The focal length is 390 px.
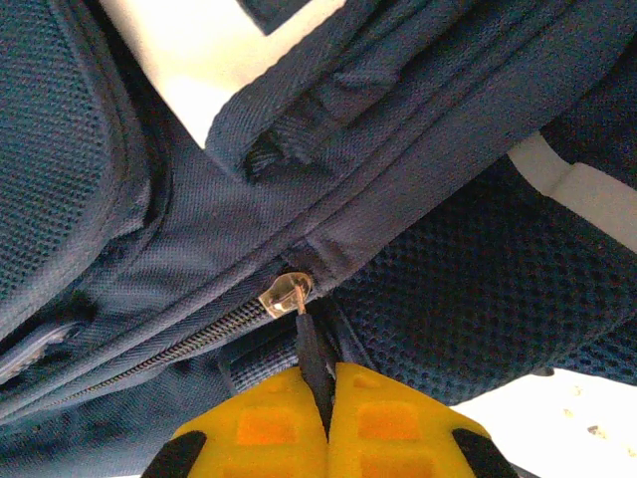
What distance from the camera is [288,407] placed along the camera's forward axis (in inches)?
2.80

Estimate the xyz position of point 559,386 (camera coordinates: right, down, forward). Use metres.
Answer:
(0.095, 0.057, 0.153)

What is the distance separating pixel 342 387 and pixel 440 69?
0.253 feet

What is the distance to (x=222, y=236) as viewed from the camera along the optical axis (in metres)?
0.11

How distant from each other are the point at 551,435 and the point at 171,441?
157 millimetres

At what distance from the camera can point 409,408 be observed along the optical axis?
0.07 meters

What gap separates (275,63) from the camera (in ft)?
0.31

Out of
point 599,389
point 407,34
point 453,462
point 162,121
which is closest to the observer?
point 453,462

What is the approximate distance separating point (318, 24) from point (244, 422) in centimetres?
8.6

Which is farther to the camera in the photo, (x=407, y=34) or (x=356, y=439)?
(x=407, y=34)

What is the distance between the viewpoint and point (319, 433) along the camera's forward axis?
63mm

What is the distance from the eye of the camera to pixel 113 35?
11.2 centimetres

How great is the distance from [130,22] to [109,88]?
19 millimetres

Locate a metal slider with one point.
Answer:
(286, 294)

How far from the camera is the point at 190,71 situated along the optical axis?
10.4cm

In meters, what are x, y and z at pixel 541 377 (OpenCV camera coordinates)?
(0.089, 0.054, 0.156)

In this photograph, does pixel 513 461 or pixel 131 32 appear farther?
pixel 513 461

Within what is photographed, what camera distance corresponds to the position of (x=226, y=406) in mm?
71
